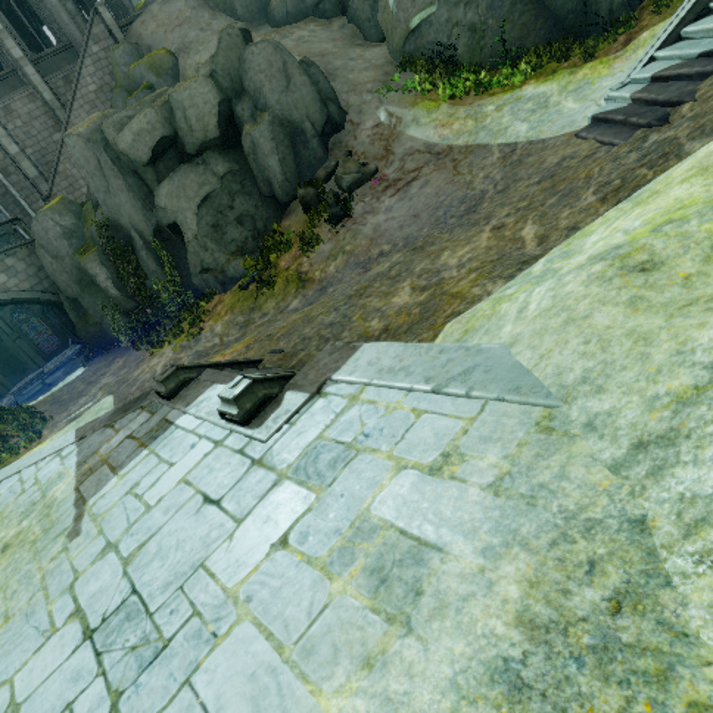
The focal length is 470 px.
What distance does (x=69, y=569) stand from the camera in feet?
16.4

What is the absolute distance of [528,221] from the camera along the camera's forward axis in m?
9.22

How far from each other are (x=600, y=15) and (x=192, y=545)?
1817 cm

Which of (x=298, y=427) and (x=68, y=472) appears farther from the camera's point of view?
(x=68, y=472)

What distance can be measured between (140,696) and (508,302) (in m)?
4.85

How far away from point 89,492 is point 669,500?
7.03 m

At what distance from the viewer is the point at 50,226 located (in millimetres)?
20837

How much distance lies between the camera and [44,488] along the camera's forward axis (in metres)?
7.70

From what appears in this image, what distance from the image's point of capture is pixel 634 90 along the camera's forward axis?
11.0 meters

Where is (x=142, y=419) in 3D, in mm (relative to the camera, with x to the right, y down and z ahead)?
(-3873, 1138, 8112)

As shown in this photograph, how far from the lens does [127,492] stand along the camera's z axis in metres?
5.91

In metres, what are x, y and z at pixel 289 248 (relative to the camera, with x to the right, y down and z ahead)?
(-2.35, -3.62, 16.36)

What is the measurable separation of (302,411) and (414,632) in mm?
3113

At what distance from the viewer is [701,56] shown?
9.77 m

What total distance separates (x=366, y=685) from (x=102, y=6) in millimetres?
32165

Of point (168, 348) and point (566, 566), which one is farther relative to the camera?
point (168, 348)

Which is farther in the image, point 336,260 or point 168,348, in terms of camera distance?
point 168,348

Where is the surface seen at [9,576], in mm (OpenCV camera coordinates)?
(-4593, 2909, 5608)

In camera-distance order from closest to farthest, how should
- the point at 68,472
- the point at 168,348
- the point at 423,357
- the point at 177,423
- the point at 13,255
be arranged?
the point at 423,357
the point at 177,423
the point at 68,472
the point at 168,348
the point at 13,255

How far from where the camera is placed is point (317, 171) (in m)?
17.6

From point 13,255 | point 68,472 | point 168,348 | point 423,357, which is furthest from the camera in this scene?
point 13,255

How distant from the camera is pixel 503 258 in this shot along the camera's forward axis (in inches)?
334

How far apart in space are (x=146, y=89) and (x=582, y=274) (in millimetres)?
25521
